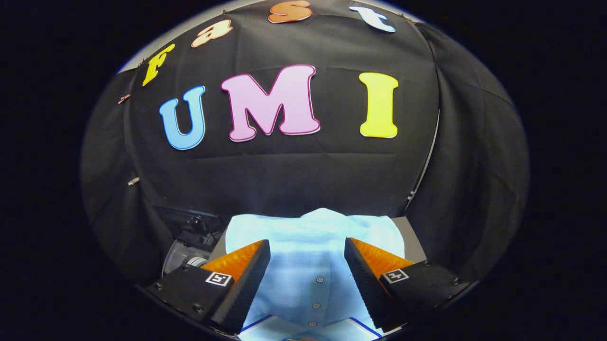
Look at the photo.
Which one is deeper in the image, the point at (409,217) or the point at (361,93)?
Answer: The point at (409,217)
Which one is deeper in the image, the point at (385,198) or the point at (291,159)?
Answer: The point at (385,198)
Which one is deeper in the image, the point at (227,143) or the point at (254,84)?
Answer: The point at (227,143)
Tell me the distance between the black cloth booth wall at (284,175) and the point at (394,77).
Answer: 64.1 cm
The point at (361,93) to the point at (385,198), how far?
Answer: 54.9 cm
How far is the point at (291,159) from the point at (409,217)?
Answer: 71.7 cm
